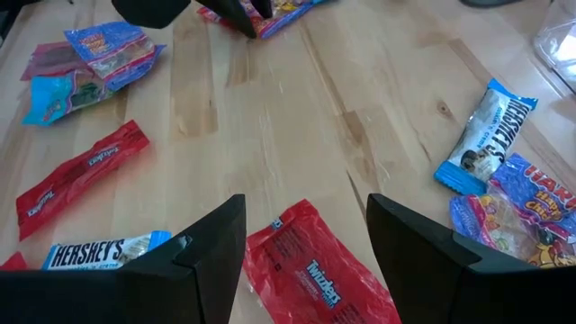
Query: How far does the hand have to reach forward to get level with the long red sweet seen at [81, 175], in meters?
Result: 0.113 meters
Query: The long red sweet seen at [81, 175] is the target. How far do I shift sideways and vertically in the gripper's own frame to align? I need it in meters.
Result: left: 0.173 meters, then down: 0.037 meters
